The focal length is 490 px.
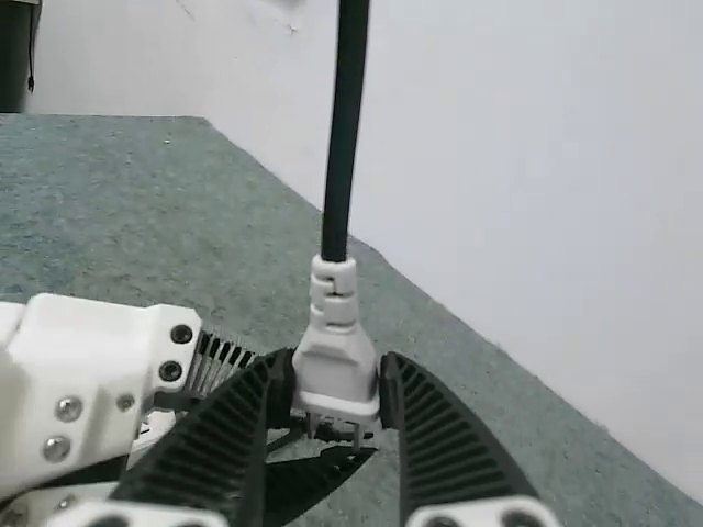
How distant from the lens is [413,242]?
1.927ft

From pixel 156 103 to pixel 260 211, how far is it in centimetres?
39.4

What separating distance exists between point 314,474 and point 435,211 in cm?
44.4

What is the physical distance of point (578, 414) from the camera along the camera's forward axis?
49.9 centimetres

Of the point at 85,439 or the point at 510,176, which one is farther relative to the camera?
the point at 510,176

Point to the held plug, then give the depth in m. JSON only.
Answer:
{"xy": [336, 363], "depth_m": 0.109}

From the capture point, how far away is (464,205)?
0.537 meters

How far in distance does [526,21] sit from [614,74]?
9.5 centimetres

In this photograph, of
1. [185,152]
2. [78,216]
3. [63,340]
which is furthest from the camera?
[185,152]

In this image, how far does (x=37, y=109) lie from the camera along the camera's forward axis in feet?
3.732

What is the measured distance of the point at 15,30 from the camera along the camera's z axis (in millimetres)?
1076

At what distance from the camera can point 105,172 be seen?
54.7 cm

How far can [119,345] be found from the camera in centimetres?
12.4

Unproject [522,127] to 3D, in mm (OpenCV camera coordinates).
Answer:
(155, -132, 482)

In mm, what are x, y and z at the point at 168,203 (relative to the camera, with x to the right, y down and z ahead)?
(-211, -66, 541)

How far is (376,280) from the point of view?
1.862ft

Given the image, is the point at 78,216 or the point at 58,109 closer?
the point at 78,216

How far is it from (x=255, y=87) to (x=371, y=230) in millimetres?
271
